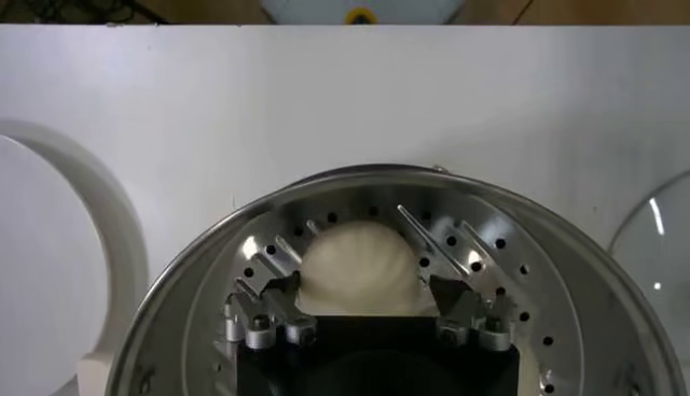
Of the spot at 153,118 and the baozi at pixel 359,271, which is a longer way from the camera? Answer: the spot at 153,118
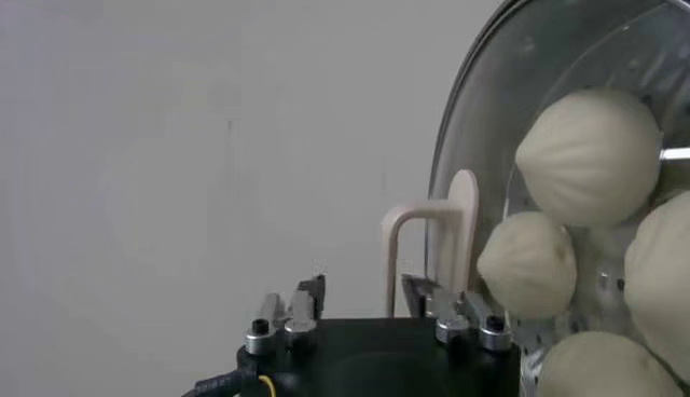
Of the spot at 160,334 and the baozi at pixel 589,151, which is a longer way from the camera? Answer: the spot at 160,334
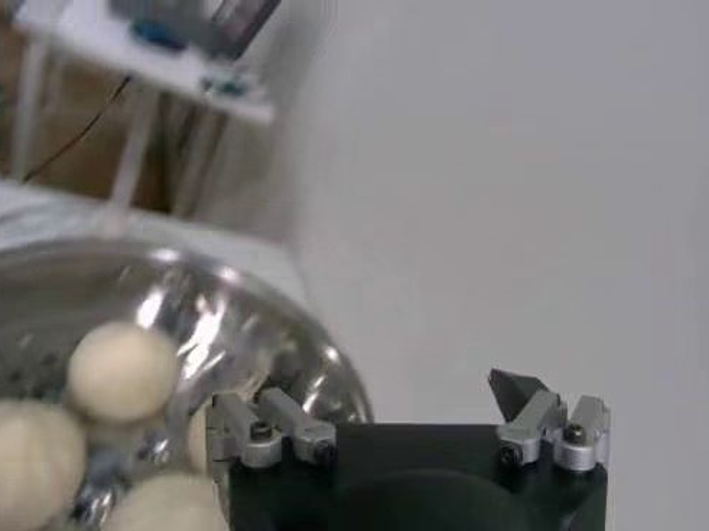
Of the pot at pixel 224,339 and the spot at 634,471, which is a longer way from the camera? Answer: the pot at pixel 224,339
